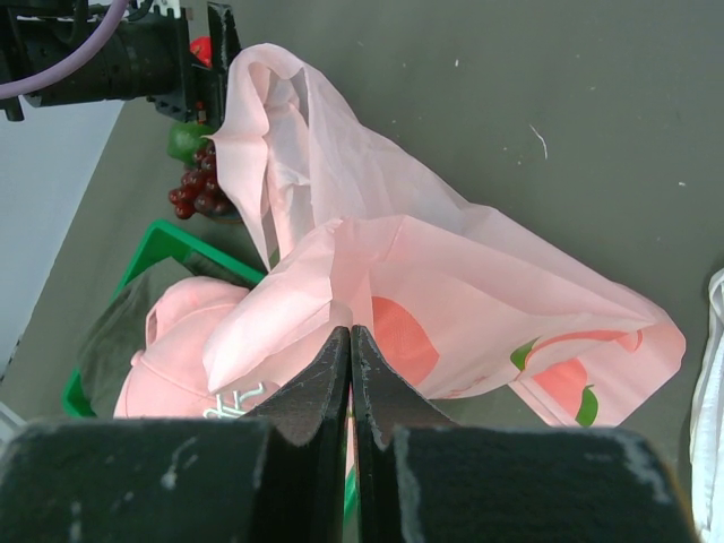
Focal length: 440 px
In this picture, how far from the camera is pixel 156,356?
36.2cm.
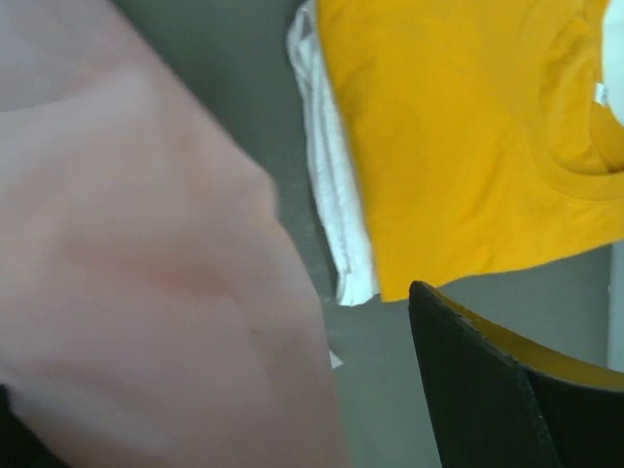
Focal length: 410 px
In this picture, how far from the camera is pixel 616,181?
31.0cm.
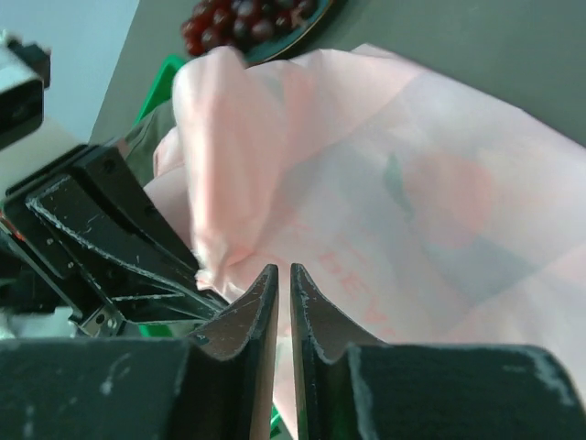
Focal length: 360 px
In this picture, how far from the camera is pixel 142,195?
20.2cm.
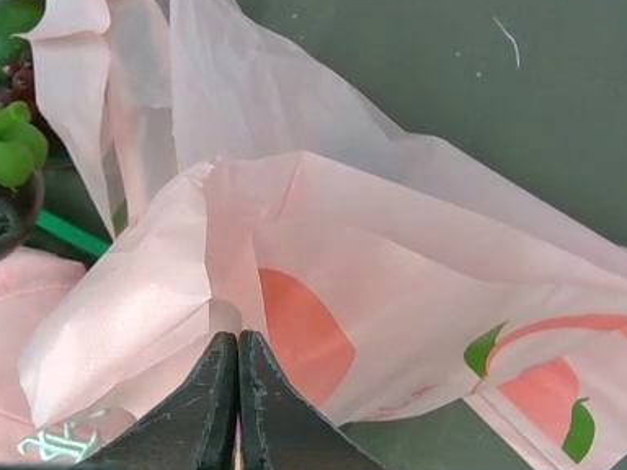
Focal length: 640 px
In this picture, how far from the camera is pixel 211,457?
7.8cm.
